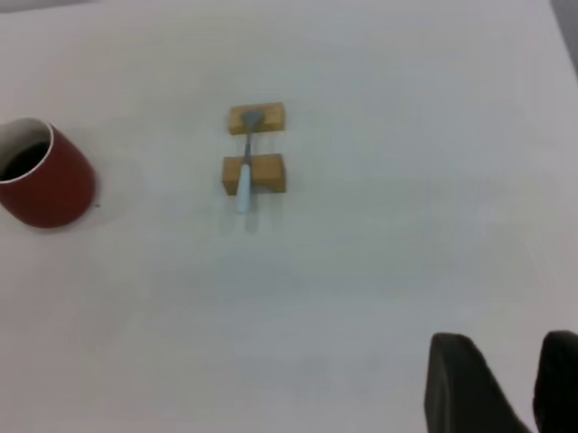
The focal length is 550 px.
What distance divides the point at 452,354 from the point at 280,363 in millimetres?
378

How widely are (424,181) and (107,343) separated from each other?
337 mm

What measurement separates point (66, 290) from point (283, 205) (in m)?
0.226

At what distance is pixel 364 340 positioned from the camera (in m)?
0.475

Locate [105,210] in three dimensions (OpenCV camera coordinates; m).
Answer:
(-0.186, -0.011, 0.574)

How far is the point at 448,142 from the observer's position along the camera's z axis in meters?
0.562

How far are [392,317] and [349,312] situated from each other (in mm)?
38

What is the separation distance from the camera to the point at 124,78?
0.660 meters

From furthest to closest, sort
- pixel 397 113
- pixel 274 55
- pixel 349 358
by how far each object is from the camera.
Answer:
pixel 274 55 → pixel 397 113 → pixel 349 358

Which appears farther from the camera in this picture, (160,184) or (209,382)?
(160,184)

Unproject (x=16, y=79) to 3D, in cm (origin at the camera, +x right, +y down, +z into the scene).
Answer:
(-32.9, -17.4, 68.2)

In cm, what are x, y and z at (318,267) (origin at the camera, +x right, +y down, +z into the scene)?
(3.2, 4.4, 51.3)

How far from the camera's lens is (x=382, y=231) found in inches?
20.60

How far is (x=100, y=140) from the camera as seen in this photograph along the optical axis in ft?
2.031

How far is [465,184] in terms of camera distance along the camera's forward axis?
53.6 centimetres

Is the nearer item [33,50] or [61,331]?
[61,331]

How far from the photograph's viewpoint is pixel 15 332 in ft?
1.707

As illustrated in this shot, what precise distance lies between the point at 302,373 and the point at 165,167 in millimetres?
265

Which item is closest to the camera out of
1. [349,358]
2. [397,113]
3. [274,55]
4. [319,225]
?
[349,358]

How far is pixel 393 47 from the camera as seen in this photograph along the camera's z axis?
2.075 feet

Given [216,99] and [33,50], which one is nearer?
[216,99]

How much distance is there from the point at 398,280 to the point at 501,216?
11.6 centimetres

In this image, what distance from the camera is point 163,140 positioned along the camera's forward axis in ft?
1.995
